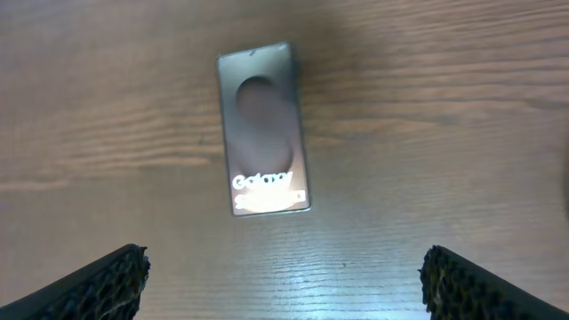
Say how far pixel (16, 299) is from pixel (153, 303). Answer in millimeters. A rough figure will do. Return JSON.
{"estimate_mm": 157}
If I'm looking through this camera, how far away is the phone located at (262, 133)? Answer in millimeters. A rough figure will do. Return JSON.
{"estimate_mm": 277}
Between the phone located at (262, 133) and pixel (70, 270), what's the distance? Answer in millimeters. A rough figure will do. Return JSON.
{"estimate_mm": 252}
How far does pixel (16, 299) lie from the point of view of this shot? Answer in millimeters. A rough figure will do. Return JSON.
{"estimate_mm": 308}
